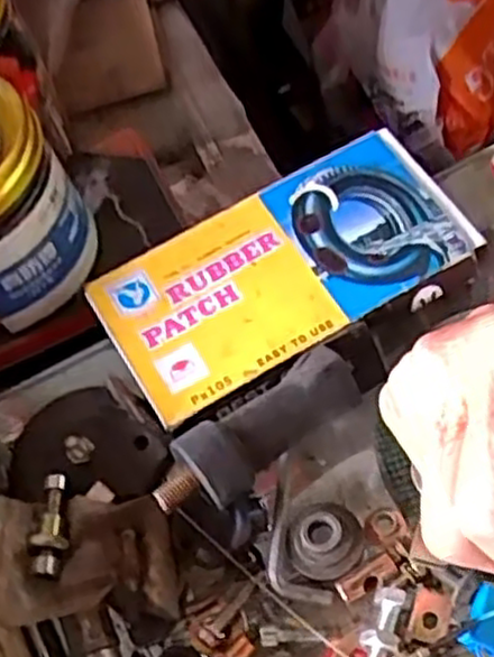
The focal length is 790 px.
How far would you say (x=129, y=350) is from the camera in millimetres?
307

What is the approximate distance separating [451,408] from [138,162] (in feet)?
0.79

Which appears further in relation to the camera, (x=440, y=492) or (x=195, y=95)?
(x=195, y=95)

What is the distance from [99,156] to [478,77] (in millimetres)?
756

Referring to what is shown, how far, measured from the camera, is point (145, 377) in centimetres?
30.0

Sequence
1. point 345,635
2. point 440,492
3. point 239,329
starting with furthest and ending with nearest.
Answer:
point 239,329
point 345,635
point 440,492

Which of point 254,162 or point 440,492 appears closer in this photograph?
point 440,492

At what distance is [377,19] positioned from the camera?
1.15 meters

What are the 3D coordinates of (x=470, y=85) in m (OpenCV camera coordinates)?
(0.285, -0.300, 1.027)

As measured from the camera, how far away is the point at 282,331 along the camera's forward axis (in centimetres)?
30.1

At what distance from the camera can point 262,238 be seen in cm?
32.4

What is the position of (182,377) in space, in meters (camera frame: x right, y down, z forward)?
(-0.023, 0.019, 0.298)

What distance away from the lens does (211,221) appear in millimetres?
332

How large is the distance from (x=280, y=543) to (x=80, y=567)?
0.225 ft

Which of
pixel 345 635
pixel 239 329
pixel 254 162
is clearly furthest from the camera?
pixel 254 162

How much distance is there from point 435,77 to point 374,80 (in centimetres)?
16.0

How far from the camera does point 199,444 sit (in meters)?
0.26

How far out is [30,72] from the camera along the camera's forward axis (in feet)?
1.31

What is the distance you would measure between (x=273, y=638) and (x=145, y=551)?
0.178 ft

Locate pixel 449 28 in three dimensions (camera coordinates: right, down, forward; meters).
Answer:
(0.250, -0.358, 1.008)

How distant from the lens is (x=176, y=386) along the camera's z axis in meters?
0.30

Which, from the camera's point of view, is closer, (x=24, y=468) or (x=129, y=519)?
(x=129, y=519)

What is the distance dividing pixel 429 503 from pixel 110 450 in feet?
0.45
